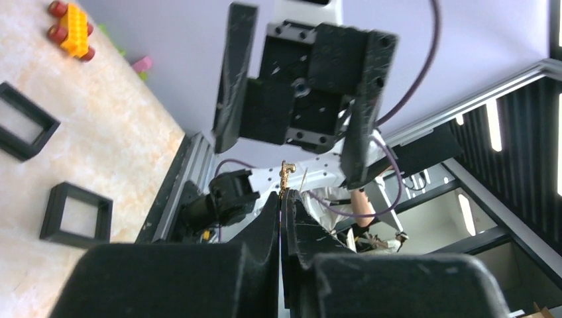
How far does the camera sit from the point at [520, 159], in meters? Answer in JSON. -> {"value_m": 3.121}
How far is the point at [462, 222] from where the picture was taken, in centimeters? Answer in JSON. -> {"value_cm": 416.1}
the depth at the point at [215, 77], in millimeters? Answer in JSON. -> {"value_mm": 742}
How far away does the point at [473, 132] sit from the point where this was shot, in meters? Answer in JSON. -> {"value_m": 3.928}
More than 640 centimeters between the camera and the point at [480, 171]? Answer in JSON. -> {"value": false}
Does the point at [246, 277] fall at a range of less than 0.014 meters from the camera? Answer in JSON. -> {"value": false}
